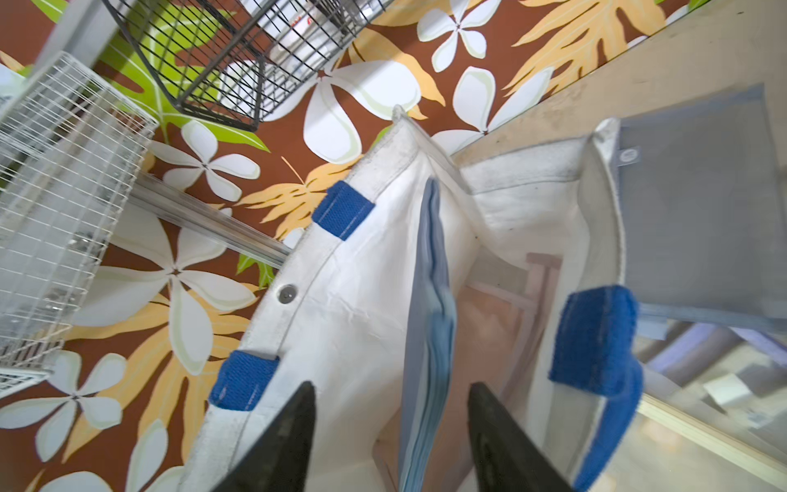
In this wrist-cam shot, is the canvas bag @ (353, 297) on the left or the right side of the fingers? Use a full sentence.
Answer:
Measured against the claw, the canvas bag @ (353, 297) lies left.
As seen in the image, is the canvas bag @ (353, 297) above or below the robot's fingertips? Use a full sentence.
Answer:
In the image, the canvas bag @ (353, 297) is above the robot's fingertips.
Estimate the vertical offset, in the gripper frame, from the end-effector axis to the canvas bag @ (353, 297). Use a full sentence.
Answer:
The up/down offset of the canvas bag @ (353, 297) from the tool axis, in the end effector's frame, is 2.9 in down.
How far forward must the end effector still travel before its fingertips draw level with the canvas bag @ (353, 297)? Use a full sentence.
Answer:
For the fingertips to be even with the canvas bag @ (353, 297), the arm must advance 5.9 in.
